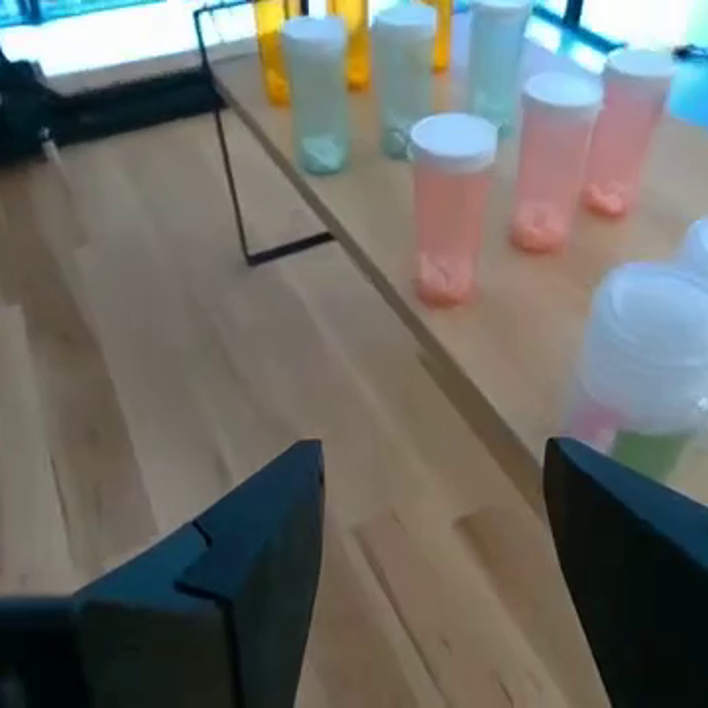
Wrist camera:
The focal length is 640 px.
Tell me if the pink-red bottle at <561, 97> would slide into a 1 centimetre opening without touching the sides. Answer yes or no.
No
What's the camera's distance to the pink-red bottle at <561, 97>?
21.1 centimetres
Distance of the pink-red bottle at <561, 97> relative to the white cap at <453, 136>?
4.7 centimetres
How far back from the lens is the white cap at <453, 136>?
19.2 centimetres
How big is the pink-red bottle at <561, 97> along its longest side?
6.3 centimetres
